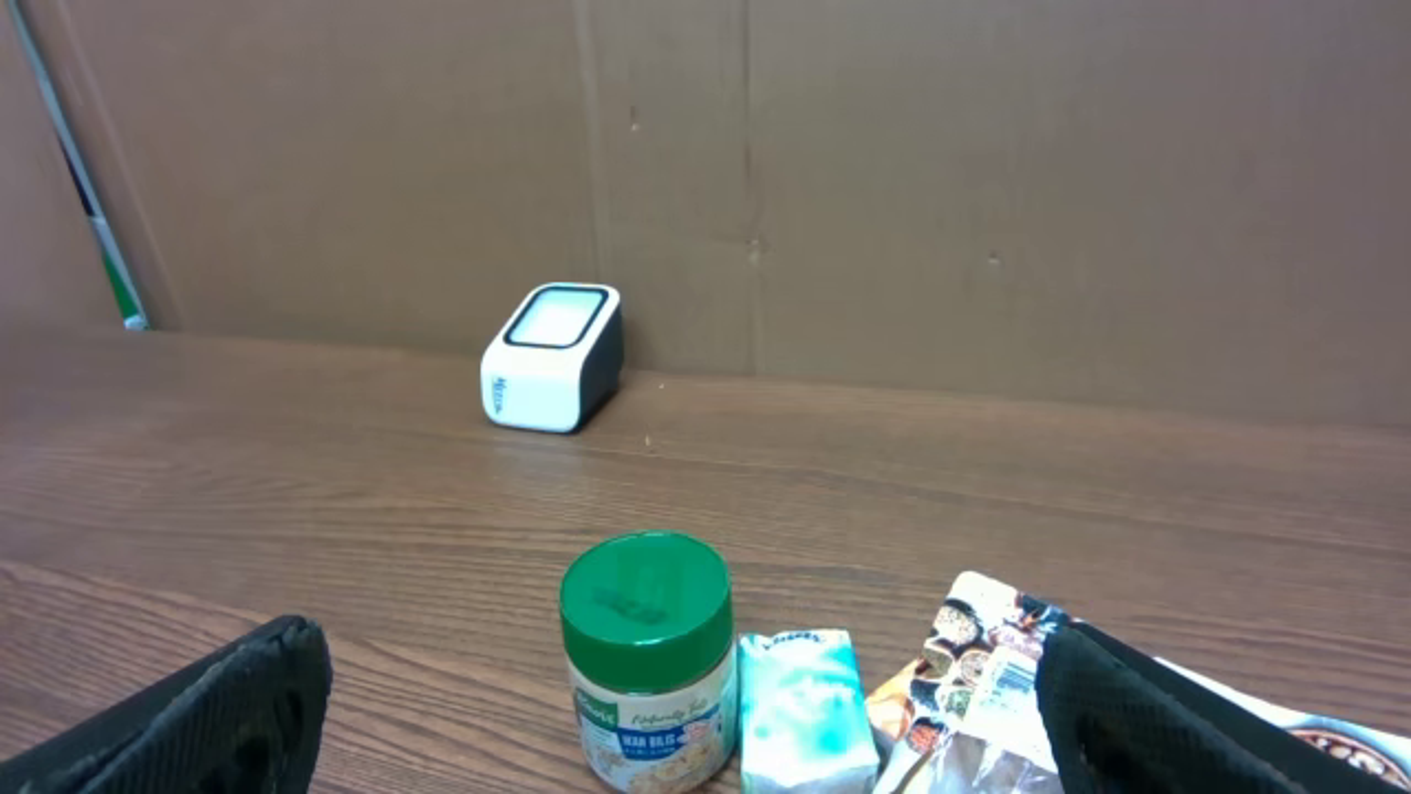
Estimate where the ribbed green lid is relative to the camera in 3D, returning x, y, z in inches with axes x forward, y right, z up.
(10.4, -0.8, -2.9)
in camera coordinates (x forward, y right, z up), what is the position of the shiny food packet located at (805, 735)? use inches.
(10.6, 1.6, -5.1)
